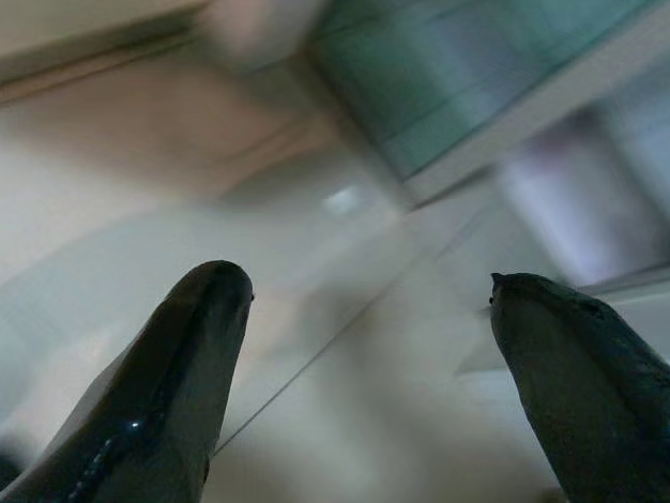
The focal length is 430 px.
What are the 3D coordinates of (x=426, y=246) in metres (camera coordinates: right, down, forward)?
(0.195, -0.011, 0.922)

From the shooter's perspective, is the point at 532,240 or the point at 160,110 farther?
the point at 532,240

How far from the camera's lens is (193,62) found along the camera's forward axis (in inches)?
32.54

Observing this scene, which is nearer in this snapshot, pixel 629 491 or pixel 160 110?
pixel 629 491

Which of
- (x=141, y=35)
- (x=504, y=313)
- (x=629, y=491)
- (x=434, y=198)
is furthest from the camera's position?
(x=434, y=198)

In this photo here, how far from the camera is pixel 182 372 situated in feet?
0.208

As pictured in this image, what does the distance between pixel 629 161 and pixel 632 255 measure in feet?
0.618

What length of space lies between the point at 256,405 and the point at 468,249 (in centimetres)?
55.2

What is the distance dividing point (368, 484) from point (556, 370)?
843 mm

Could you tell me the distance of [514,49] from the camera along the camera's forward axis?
2.602 ft

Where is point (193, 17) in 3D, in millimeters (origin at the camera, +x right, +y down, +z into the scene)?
(-274, -451, 815)

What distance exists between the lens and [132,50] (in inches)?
31.69

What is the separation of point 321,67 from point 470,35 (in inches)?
11.83

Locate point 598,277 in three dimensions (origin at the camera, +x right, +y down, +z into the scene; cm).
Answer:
(55.7, 5.5, 90.4)

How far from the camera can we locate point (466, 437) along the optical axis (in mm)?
892

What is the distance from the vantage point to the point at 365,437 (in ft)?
2.687

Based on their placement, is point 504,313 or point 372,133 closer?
point 504,313

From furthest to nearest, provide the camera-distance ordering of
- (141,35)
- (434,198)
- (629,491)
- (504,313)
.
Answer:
(434,198)
(141,35)
(504,313)
(629,491)

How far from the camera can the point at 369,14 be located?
816 millimetres

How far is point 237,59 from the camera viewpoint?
839 mm

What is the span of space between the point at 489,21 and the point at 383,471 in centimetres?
87.1

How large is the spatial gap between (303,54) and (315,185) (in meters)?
0.288

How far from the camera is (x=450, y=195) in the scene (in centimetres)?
95.7
